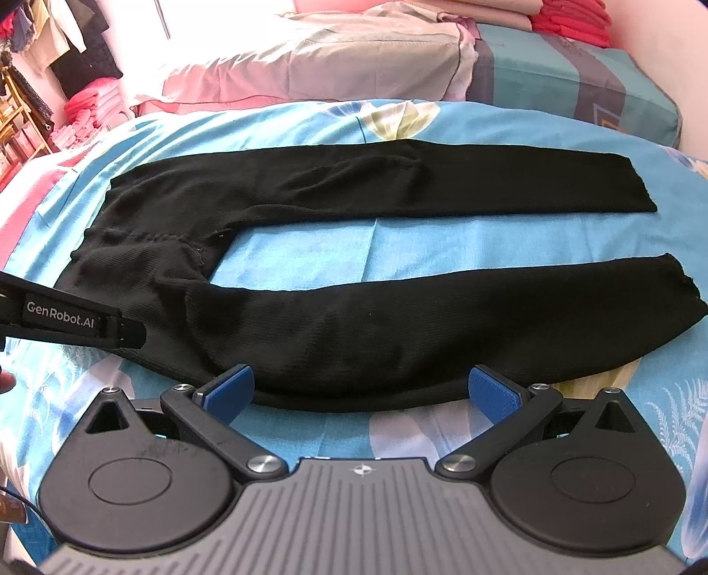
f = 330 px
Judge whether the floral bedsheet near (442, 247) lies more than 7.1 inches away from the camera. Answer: yes
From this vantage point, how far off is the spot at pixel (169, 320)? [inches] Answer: 11.3 inches
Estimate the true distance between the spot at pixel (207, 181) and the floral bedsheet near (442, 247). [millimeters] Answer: 322 millimeters
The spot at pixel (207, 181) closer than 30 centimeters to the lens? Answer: no
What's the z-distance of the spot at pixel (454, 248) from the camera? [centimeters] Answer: 30.8 centimeters
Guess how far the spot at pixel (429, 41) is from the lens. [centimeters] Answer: 70.8 centimeters
